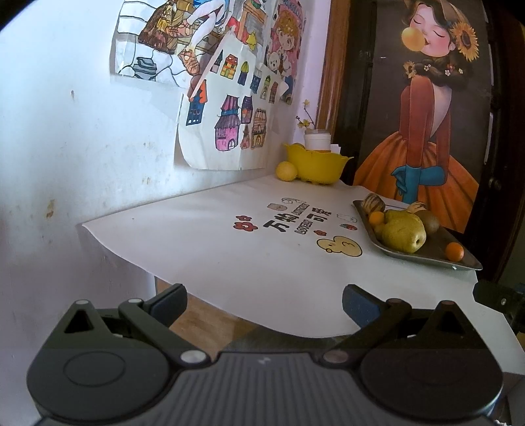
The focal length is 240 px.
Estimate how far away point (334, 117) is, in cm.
77.0
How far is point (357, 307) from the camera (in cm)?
11.5
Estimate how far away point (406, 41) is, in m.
0.70
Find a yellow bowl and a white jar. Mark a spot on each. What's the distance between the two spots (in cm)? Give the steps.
Yellow bowl: at (316, 167), depth ≈ 67.0 cm
White jar: at (318, 139), depth ≈ 67.2 cm
Gap across the image ≈ 8.9 cm
Depth gap = 67.2 - 67.0 = 0.2 cm
Total distance = √(gap across the image² + depth gap²) = √(8.9² + 0.2²) = 8.9 cm
